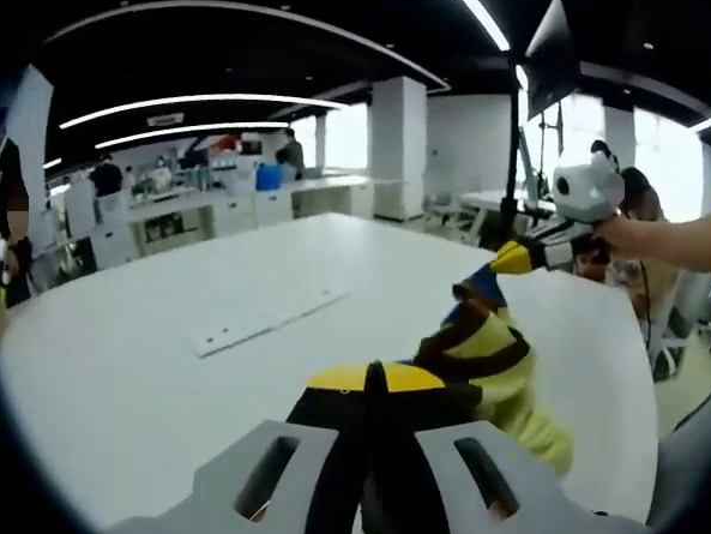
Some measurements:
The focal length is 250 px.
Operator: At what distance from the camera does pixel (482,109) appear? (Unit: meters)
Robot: 3.47
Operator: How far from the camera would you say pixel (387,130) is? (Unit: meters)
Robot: 3.80
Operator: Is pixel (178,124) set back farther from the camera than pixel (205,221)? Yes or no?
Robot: yes
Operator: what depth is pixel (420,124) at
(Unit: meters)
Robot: 3.80
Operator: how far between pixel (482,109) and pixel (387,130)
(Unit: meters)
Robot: 1.80
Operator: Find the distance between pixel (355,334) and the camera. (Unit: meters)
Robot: 0.36
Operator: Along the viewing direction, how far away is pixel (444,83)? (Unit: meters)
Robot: 3.49
